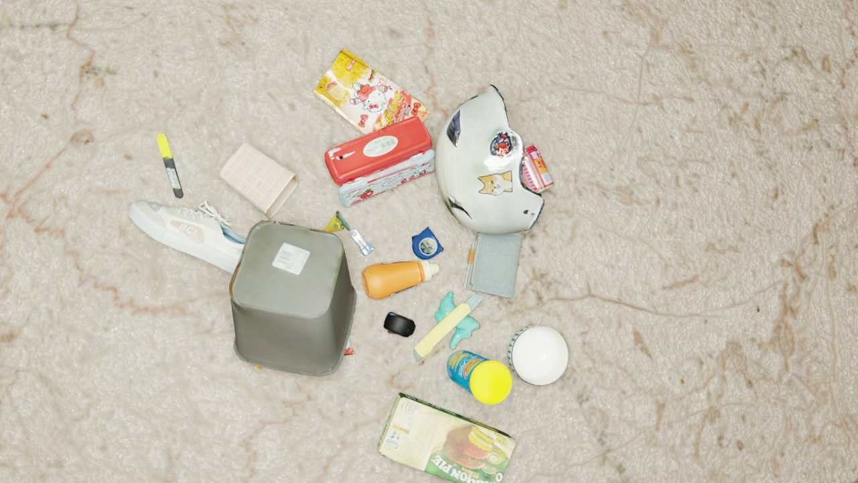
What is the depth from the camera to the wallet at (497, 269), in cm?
121.6
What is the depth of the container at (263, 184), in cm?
112.9
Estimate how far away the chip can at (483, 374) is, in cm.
110.6
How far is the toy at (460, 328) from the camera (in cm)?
119.9
